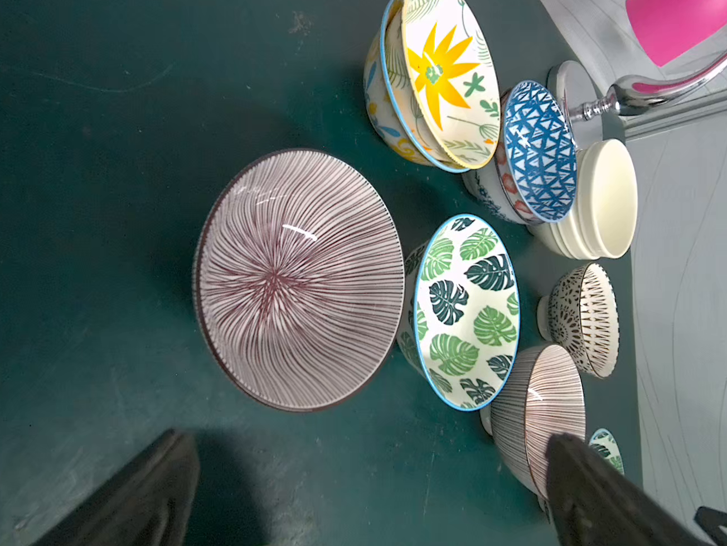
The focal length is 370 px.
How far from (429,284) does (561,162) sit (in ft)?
0.624

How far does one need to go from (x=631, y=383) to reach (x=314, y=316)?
64.9 centimetres

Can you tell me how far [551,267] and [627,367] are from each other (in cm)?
30.8

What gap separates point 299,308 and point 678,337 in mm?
720

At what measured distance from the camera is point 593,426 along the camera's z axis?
508 mm

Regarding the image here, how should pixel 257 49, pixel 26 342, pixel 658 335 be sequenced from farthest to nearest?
pixel 658 335, pixel 257 49, pixel 26 342

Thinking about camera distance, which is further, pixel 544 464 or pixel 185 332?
pixel 544 464

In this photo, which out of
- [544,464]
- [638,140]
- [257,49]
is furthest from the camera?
[638,140]

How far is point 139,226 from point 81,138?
0.042 m

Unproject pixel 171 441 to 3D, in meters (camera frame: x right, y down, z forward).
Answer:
(-0.045, 0.037, 0.092)

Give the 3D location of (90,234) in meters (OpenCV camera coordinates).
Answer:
(-0.119, -0.017, 0.166)

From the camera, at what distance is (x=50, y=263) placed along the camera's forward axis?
0.158m

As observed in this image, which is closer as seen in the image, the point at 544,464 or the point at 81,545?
the point at 81,545

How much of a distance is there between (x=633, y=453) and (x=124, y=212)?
0.741m

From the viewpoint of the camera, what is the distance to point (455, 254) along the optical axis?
0.904ft

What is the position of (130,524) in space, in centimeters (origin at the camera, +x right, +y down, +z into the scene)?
(-4.5, 4.5, 7.7)

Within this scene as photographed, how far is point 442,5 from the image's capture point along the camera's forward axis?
0.253 m

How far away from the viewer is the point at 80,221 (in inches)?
6.47

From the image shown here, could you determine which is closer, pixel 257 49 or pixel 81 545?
pixel 81 545

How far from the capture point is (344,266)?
222 mm

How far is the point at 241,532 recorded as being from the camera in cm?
20.4

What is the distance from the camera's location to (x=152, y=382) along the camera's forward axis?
18.0cm

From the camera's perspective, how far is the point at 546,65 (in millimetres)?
499
